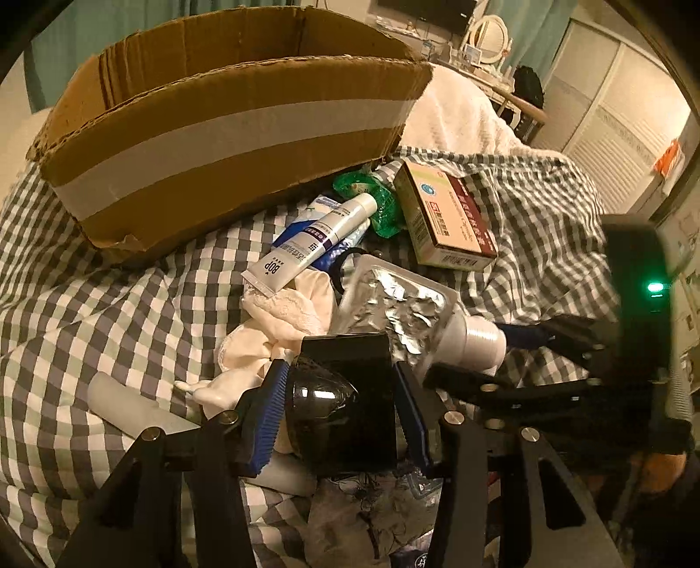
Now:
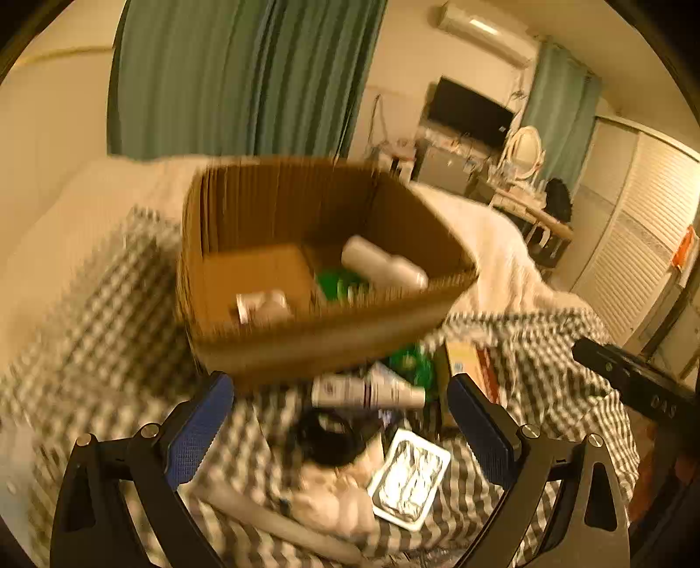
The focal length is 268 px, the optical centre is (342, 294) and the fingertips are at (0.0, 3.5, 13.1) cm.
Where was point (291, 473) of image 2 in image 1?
[214, 353]
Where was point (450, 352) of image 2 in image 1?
[413, 172]
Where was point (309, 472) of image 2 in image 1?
[229, 348]
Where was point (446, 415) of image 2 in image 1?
[421, 250]
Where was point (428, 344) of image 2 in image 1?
[385, 173]
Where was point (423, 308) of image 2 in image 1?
[360, 100]
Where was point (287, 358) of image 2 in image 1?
[172, 172]
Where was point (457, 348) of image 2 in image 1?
[422, 170]
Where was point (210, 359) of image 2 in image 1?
[68, 196]
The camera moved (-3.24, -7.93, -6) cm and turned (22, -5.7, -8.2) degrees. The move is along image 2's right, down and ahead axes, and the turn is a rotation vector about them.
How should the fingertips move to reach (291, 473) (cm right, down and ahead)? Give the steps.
Match in image 1: (214, 353)
Lens distortion: noticeable, but triangulation still works here
Corrected for the turn = (214, 353) rotated by (-22, 5.7, 8.2) degrees = (212, 450)
Parallax in x = 212 - 291 = -79 px
Pixels from centre = 212 - 342 = -130 px
Depth = (focal length * move right - pixels from centre * move ahead) / parallax = (268 * (-3.24) - (-130) * (-6)) / (-79) = (-868.32 - 780) / (-79) = -1648.32 / (-79) = 20.9 cm
Right of the camera ≈ -4.9 cm
Down from the camera ≈ 16.9 cm
From the fingertips = (right, down, depth) - fingertips = (-4.9, 16.9, 20.9) - (0.0, 3.5, 13.1) = (-4.9, 13.4, 7.8) cm
Would closing now pinch that exact spot? no
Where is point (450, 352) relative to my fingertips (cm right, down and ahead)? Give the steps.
Match in image 1: (413, 172)
Lens distortion: too large to triangulate
Depth by eye ≈ 30.0 cm
Right of the camera ≈ 13.0 cm
Down from the camera ≈ 7.0 cm
From the fingertips = (right, down, depth) - fingertips = (13.0, 7.0, 30.0) - (0.0, 3.5, 13.1) = (13.0, 3.5, 16.9) cm
Would closing now pinch that exact spot? no
